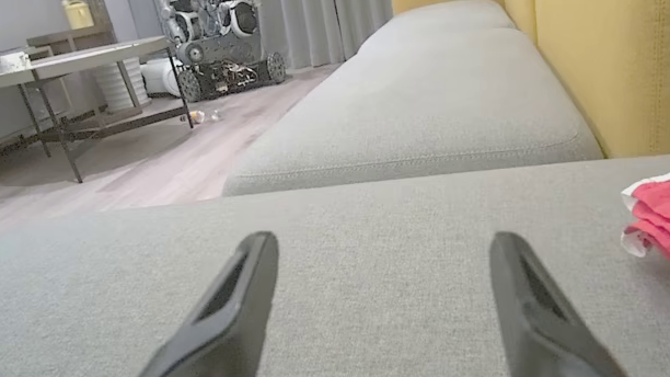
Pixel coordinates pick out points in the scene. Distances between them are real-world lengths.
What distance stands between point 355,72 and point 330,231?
85.9 centimetres

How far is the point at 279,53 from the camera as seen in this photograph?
376.6 cm

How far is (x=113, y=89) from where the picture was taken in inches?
138.11

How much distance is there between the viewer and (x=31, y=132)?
9.030 ft

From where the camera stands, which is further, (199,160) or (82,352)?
(199,160)

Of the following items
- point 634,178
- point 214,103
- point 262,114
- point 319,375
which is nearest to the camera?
point 319,375

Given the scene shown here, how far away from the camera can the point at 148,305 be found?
401 millimetres

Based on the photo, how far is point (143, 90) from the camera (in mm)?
3812

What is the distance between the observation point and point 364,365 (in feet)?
0.965

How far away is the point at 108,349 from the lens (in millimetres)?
363

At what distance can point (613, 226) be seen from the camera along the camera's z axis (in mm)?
369

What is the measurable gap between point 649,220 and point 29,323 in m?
0.436

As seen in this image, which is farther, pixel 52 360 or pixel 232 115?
pixel 232 115

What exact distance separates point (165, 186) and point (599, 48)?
1583mm

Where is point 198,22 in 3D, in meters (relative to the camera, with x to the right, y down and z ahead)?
(-0.931, -1.142, 3.832)

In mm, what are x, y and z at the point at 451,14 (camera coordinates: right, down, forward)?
(480, -711, 2199)

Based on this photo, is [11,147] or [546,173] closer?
[546,173]

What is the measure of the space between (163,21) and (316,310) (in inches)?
158.37

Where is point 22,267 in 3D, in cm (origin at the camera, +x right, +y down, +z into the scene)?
(-29.6, 7.6, 53.1)

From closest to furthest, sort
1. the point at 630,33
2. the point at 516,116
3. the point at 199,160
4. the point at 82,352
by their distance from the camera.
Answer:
the point at 82,352 < the point at 630,33 < the point at 516,116 < the point at 199,160

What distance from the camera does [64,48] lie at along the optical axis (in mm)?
3014

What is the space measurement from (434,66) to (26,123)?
7.612 ft

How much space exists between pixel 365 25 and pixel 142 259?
11.887ft
